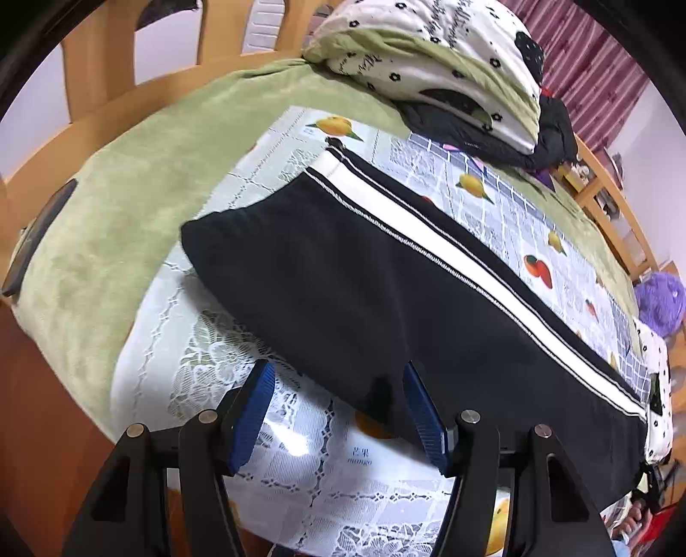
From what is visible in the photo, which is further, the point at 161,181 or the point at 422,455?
the point at 161,181

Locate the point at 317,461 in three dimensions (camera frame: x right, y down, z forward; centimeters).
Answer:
(-1.3, 10.1, 14.2)

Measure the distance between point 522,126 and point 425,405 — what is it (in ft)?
2.234

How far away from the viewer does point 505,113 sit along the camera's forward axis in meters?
0.397

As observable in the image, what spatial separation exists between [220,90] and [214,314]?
0.413 meters

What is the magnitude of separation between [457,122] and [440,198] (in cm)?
30.5

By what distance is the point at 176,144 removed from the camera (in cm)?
22.9

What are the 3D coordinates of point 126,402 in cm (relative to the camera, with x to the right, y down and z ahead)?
(-13.4, 6.6, 11.8)

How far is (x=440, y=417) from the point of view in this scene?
7.4 cm

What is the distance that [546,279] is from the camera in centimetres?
33.4

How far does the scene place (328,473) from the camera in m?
0.140

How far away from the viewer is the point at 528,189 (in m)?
0.538

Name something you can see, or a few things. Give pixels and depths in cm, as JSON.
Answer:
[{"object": "fruit-printed plastic sheet", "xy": [300, 480], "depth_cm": 13.3}, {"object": "green bedspread", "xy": [129, 214], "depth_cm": 17.2}]

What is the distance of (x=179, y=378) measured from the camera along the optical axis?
0.139 meters

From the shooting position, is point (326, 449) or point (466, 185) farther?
point (466, 185)

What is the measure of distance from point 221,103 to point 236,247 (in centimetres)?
33.4

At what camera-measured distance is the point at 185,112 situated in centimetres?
26.4

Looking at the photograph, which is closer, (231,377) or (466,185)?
(231,377)
